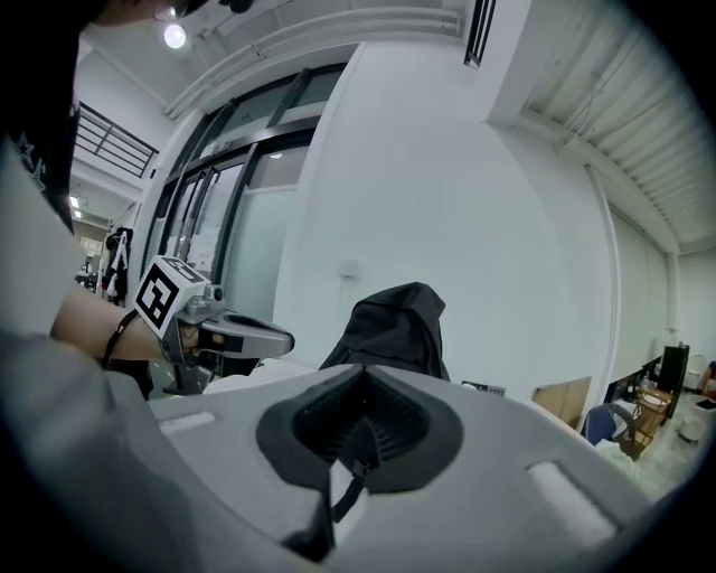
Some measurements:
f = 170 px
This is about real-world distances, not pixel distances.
### what is distance between the point at [281, 159] and the point at [356, 185]
Approximately 117.4 centimeters

### Next: depth of the point at [295, 148] minus depth of the point at [356, 185].
Approximately 53.5 centimeters

### Does the point at [237, 337] appear deeper in the image than the point at [477, 347]? Yes or no?
No

### Could you figure out which of the point at [398, 334] and the point at [281, 159] is farther away?
The point at [281, 159]

### Give me the range from the camera to the point at [257, 229].
Approximately 130.1 centimeters

### Could you tell me how far apart the point at [398, 334] and the point at [477, 347] really are?
Approximately 58.7 centimeters

